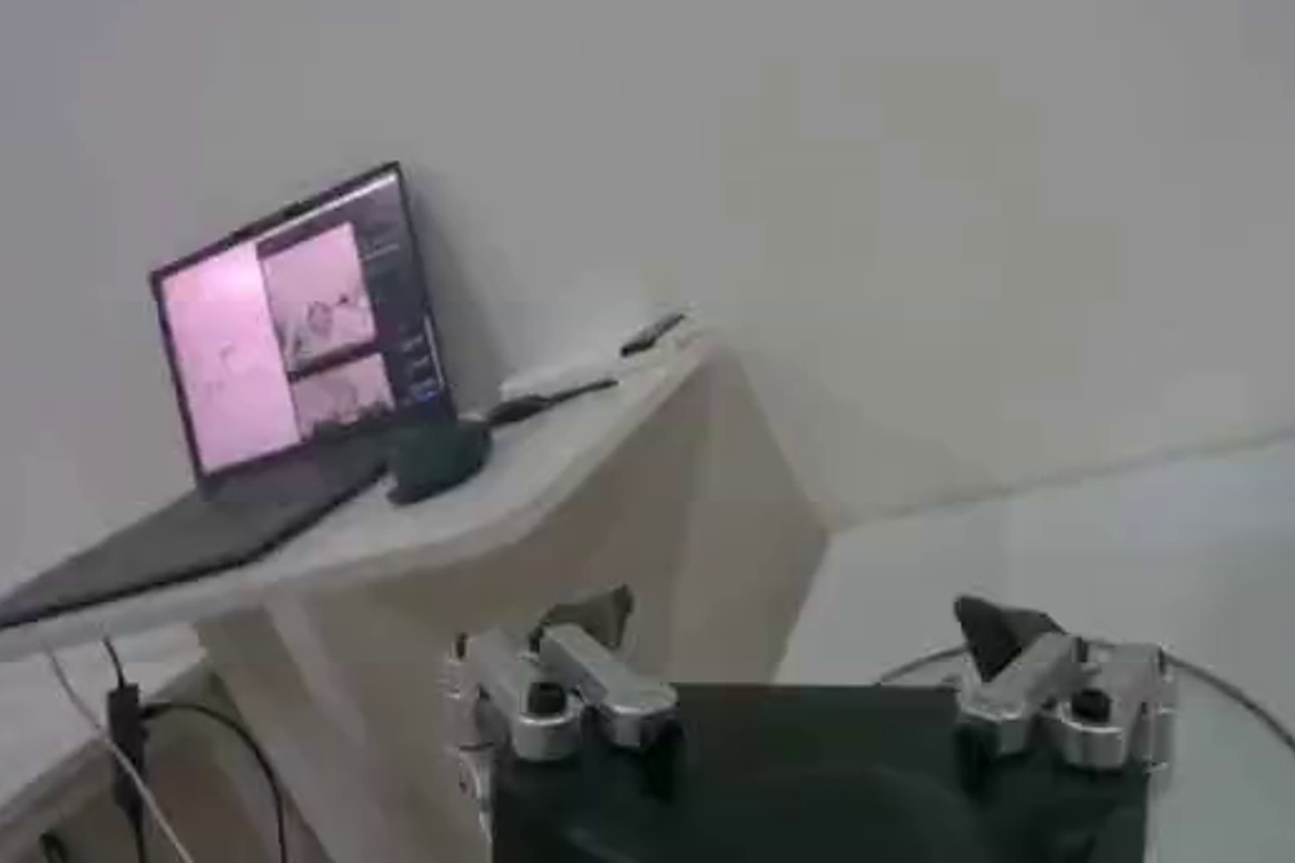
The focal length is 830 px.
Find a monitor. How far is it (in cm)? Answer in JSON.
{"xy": [294, 309], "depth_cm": 84.0}
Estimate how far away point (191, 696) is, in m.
1.05
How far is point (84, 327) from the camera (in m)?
1.00
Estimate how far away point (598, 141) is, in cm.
73.1
